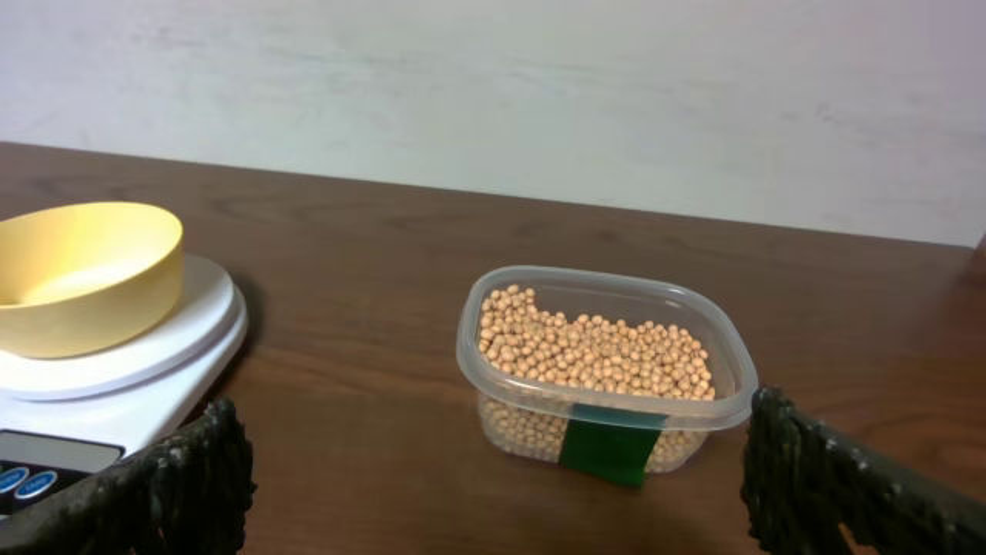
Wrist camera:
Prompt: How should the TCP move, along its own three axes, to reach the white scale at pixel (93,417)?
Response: 0.213 m left, 0.109 m down and 0.137 m forward.

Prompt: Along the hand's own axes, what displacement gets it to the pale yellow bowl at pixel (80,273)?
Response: 0.276 m left, 0.066 m down and 0.230 m forward.

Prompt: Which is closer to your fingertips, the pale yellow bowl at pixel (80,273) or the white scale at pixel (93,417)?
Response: The white scale.

